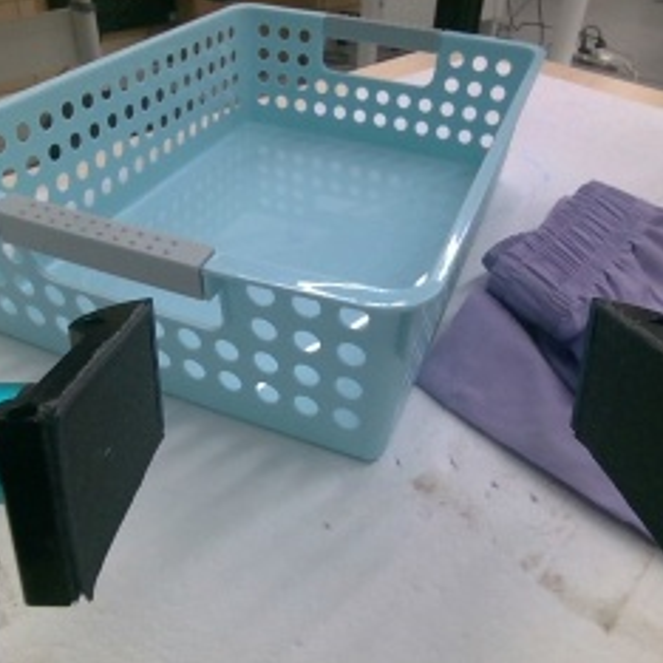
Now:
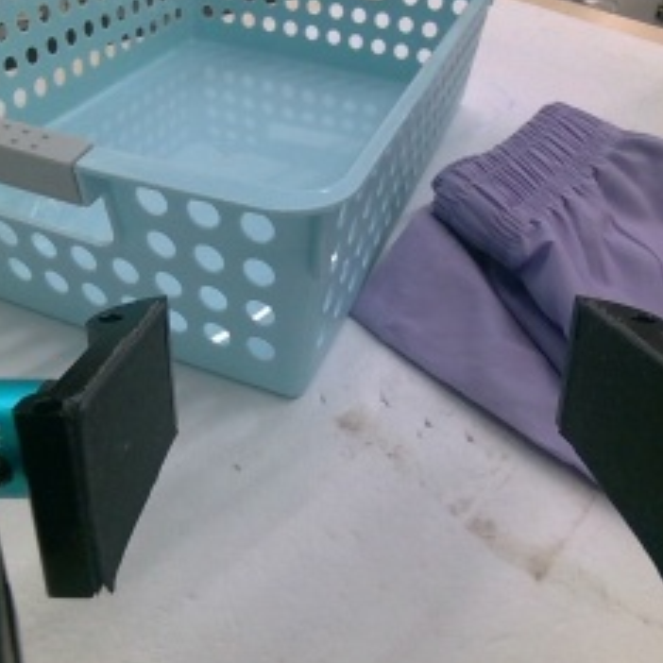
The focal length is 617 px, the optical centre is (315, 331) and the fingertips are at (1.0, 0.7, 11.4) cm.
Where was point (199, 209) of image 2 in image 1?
[302, 303]
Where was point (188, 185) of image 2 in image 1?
[295, 285]
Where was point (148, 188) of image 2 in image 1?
[259, 286]
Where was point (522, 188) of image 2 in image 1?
[568, 265]
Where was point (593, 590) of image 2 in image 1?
[659, 641]
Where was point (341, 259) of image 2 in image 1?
[418, 339]
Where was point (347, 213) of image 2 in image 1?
[427, 304]
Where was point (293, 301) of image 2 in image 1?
[380, 379]
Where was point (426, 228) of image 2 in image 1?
[482, 303]
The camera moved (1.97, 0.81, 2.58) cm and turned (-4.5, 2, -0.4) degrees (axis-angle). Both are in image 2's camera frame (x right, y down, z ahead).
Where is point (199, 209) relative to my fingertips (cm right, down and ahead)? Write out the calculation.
In image 1: (302, 303)
Lens distortion: small
Without the rotation = (302, 303) rotated by (4.5, -2, 0.4) degrees = (281, 254)
Disparity in x = 281 − 199 = 82 px
Pixels from centre = 281 − 315 = -34 px
Depth = (focal length × move right − pixels from centre × move ahead) ÷ disparity = (617 × 1.97 − (-34) × 2.58) ÷ 82 = (1215.49 − (-87.72)) ÷ 82 = 1303.21 ÷ 82 = 15.9 cm
Right of the camera = (x − centre x) × depth ÷ focal length = (199 − 315) × 15.9 ÷ 617 = -3.0 cm
Down from the camera = (y − centre y) × depth ÷ focal length = (209 − 331) × 15.9 ÷ 617 = -3.1 cm
Offset = (right, down, depth) − fingertips = (-3.0, -3.1, 15.9) − (1.0, 0.7, 11.4) = (-4.0, -3.8, 4.5) cm
Between the fingers? no
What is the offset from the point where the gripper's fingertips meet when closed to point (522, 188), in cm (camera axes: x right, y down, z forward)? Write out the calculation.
In image 1: (568, 265)
Lens distortion: small
Without the rotation = (568, 265) rotated by (4.5, -2, 0.4) degrees = (547, 218)
Disparity in y = 218 − 188 = 30 px
Pixels from centre = 218 − 331 = -113 px
Depth = (focal length × move down − pixels from centre × move ahead) ÷ disparity = (617 × 0.81 − (-113) × 2.58) ÷ 30 = (499.77 − (-291.54)) ÷ 30 = 791.31 ÷ 30 = 26.4 cm
Right of the camera = (x − centre x) × depth ÷ focal length = (522 − 315) × 26.4 ÷ 617 = 8.9 cm
Down from the camera = (y − centre y) × depth ÷ focal length = (188 − 331) × 26.4 ÷ 617 = -6.1 cm
Offset = (right, down, depth) − fingertips = (8.9, -6.1, 26.4) − (1.0, 0.7, 11.4) = (7.9, -6.8, 15.0) cm
Between the fingers? no
